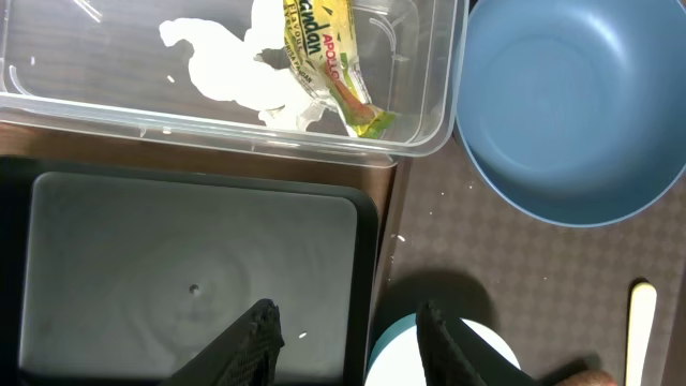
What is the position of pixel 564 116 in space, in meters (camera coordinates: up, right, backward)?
(0.067, 0.190, -0.301)

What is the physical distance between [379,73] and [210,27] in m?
0.130

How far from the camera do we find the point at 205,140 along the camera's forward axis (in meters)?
0.272

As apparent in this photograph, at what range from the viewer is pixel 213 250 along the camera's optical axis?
0.275 m

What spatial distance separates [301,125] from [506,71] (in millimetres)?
184

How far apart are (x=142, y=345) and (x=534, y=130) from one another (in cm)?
36.8

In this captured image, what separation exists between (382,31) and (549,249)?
0.771 ft

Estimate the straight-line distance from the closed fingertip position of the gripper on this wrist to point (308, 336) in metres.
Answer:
0.208

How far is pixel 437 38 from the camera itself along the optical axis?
0.205 m

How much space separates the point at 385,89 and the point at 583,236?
0.218 m

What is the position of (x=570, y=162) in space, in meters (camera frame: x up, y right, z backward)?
(0.027, 0.197, -0.302)

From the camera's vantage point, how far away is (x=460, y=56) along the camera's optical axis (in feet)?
0.606

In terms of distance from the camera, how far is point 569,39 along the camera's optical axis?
0.298 m

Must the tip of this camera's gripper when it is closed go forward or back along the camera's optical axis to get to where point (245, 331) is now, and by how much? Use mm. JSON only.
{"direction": "back", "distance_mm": 23}

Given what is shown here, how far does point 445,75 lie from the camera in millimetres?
187

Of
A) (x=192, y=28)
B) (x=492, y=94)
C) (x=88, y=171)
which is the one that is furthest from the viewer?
(x=492, y=94)

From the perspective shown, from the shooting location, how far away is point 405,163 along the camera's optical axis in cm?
28.8

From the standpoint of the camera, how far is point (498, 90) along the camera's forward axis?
29.4 centimetres

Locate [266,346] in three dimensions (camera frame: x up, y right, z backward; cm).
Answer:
(-3.6, -1.9, -8.2)

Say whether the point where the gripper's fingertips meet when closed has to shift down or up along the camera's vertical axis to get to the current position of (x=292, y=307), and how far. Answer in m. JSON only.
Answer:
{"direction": "down", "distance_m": 0.058}

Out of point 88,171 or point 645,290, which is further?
point 645,290

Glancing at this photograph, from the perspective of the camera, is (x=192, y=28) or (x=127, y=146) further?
(x=127, y=146)

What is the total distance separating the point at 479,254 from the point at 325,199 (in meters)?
0.140

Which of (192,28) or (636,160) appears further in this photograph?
(636,160)

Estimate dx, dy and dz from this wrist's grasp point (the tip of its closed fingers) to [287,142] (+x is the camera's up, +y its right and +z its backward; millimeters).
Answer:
(61, -30, -90)

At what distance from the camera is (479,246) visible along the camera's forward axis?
29.7 cm

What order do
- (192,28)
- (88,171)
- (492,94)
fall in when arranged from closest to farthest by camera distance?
(192,28), (88,171), (492,94)
